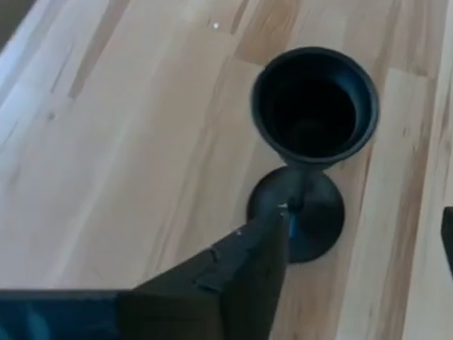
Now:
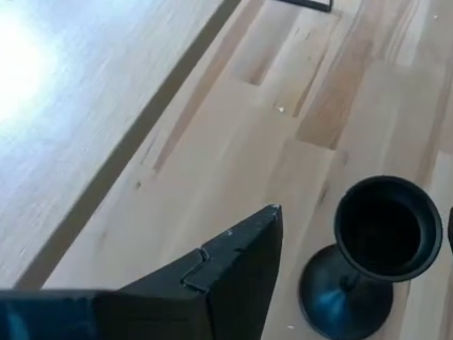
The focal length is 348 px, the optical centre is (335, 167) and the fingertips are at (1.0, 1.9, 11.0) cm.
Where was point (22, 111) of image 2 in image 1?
out of view
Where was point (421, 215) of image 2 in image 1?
[355, 93]
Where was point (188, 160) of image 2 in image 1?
[110, 86]
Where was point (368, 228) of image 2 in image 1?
[303, 122]
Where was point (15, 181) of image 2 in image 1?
out of view
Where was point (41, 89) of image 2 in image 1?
out of view
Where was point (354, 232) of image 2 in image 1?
[286, 129]
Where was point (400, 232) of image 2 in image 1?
[336, 117]
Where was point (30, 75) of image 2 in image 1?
out of view
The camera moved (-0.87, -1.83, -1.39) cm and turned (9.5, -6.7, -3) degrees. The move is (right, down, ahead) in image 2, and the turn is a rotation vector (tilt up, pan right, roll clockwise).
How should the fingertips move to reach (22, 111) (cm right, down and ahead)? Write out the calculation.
In image 1: out of view, so can't triangulate
Depth ≈ 14.3 cm
Right of the camera = (x − centre x) × depth ÷ focal length = (22 − 335) × 14.3 ÷ 348 = -12.9 cm
Down from the camera = (y − centre y) × depth ÷ focal length = (111 − 167) × 14.3 ÷ 348 = -2.3 cm
From the fingertips = (right, down, depth) − fingertips = (-12.9, -2.3, 14.3) − (1.0, 1.9, 11.0) = (-13.9, -4.2, 3.3) cm
Between the fingers? no
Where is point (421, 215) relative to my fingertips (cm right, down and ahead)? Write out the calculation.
In image 1: (355, 93)
Lens distortion: small
Corrected for the turn = (355, 93) rotated by (-9.5, 6.7, 3) degrees = (398, 153)
Shift in y = 153 − 215 = -62 px
Pixels from centre = 153 − 167 = -14 px
Depth = (focal length × move down − pixels from centre × move ahead) ÷ shift = (348 × (-1.83) − (-14) × (-1.39)) ÷ (-62) = (-636.84 − 19.46) ÷ (-62) = -656.3 ÷ (-62) = 10.6 cm
Right of the camera = (x − centre x) × depth ÷ focal length = (421 − 335) × 10.6 ÷ 348 = 2.6 cm
Down from the camera = (y − centre y) × depth ÷ focal length = (215 − 167) × 10.6 ÷ 348 = 1.5 cm
From the fingertips = (right, down, depth) − fingertips = (2.6, 1.5, 10.6) − (1.0, 1.9, 11.0) = (1.6, -0.4, -0.4) cm
Between the fingers? yes
